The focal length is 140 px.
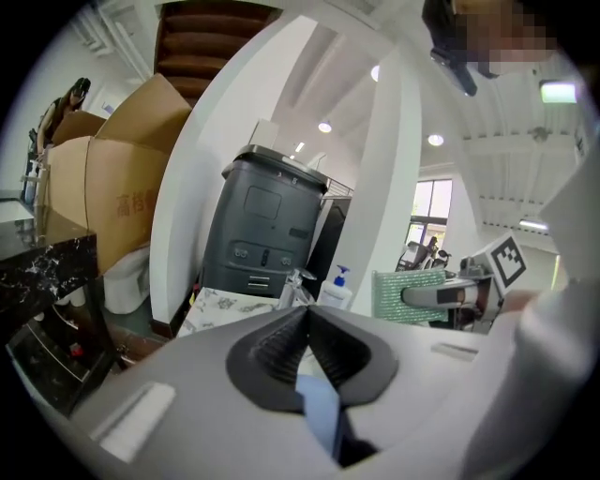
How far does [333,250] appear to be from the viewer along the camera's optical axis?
36.43 inches

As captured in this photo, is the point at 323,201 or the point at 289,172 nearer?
the point at 289,172

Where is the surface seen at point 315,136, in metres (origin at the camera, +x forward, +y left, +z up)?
(4.561, -0.463, 3.786)

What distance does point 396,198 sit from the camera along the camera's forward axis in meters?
0.514

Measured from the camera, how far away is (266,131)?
4.863ft

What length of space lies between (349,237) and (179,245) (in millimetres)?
814

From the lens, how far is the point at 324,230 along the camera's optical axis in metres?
1.036

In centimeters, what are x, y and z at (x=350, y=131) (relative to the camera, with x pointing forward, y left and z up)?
(456.7, -183.3, 414.7)

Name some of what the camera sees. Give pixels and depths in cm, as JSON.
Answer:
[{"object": "dark grey bin", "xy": [268, 234], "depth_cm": 65.4}]

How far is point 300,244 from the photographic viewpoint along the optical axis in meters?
0.748

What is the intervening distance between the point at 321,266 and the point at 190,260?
843 millimetres

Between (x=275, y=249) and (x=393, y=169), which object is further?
(x=275, y=249)

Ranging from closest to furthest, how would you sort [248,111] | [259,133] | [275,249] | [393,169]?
[393,169] → [275,249] → [248,111] → [259,133]

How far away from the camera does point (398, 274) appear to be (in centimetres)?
18.6

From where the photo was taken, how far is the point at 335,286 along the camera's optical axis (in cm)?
38.1

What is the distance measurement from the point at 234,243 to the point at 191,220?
11.62 inches

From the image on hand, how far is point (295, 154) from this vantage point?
479.0 cm

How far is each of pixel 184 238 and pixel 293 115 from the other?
5680 millimetres
